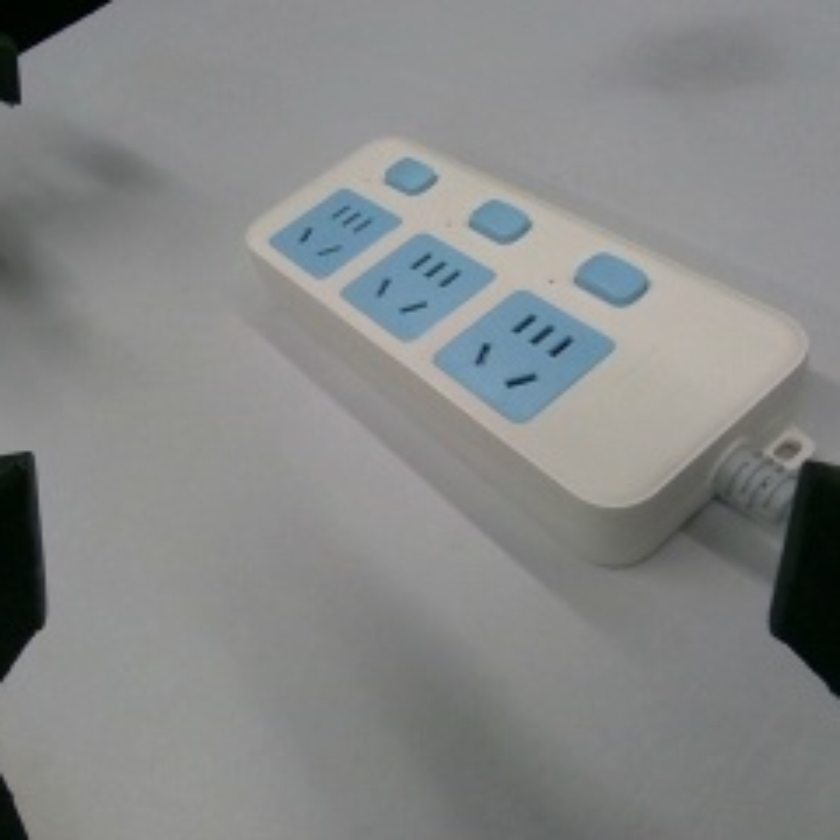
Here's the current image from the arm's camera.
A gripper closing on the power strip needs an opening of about 3 in.
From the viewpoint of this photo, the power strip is 8 in away.
